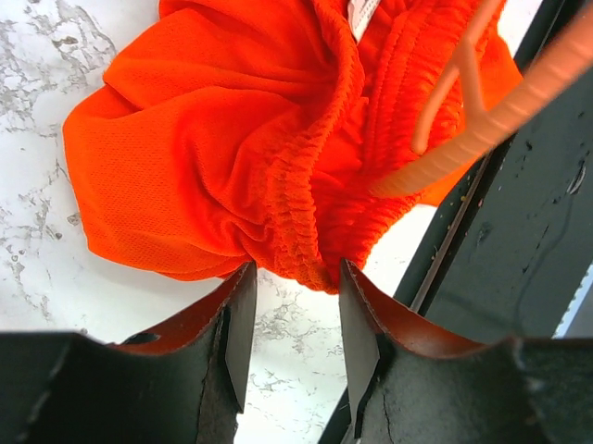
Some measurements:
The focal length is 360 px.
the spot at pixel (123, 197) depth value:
0.18 m
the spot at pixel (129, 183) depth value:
0.18 m
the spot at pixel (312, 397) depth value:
0.27 m
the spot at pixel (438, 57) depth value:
0.19 m
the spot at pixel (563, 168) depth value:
0.27 m
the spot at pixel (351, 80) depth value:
0.18 m
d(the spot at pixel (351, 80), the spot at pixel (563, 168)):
0.20 m
